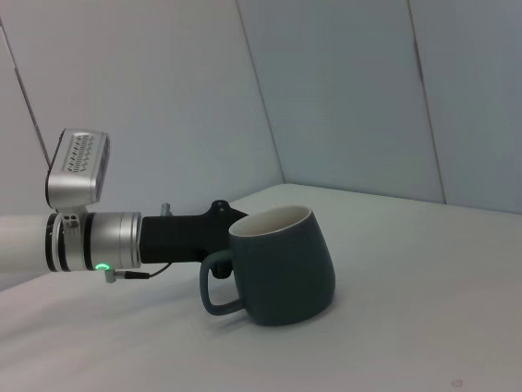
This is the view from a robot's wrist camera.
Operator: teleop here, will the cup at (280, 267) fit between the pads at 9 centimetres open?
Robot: No.
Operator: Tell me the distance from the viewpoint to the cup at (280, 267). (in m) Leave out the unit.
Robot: 0.494
